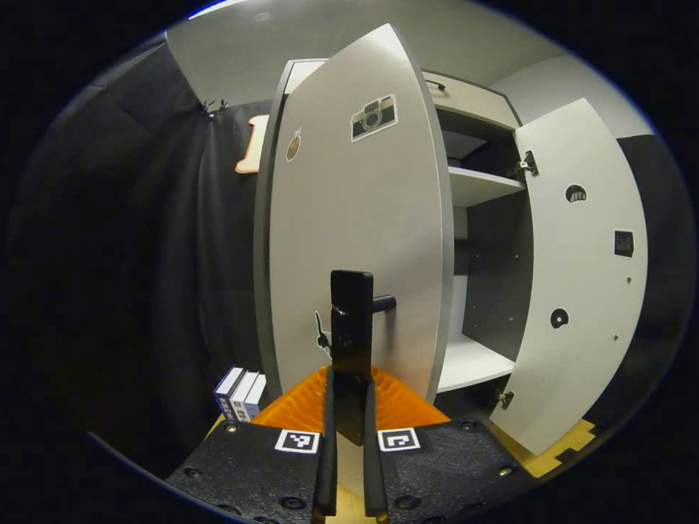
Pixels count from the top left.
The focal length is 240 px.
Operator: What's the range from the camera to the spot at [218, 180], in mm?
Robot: ~702mm
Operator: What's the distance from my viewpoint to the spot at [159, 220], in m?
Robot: ~0.505m
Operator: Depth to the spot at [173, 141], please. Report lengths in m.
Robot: ~0.479m
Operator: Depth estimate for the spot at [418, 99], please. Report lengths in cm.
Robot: ~11.8cm
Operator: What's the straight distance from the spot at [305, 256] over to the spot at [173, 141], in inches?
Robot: ~28.2in
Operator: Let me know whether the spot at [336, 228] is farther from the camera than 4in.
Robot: yep
